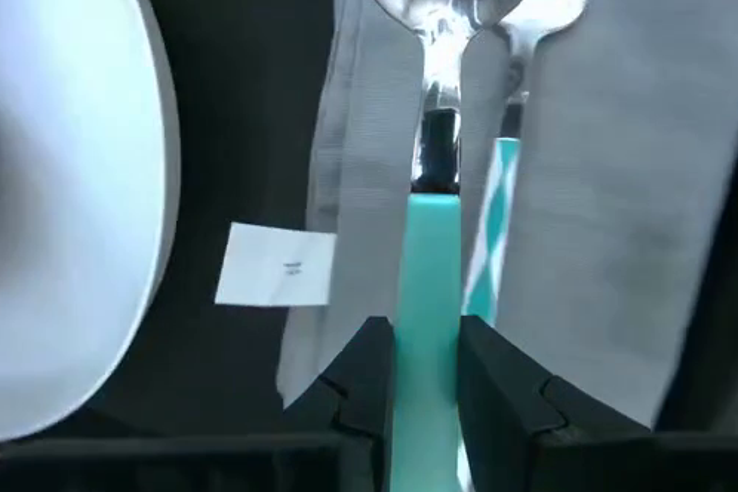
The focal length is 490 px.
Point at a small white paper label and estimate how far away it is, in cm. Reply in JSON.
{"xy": [279, 260], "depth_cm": 17.7}
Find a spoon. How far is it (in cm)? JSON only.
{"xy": [427, 245], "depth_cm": 10.4}
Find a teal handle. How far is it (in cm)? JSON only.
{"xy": [424, 440], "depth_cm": 9.9}
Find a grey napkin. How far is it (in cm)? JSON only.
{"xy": [645, 76], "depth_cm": 13.3}
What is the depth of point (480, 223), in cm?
15.4
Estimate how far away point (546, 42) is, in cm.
13.6
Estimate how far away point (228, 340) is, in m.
0.20
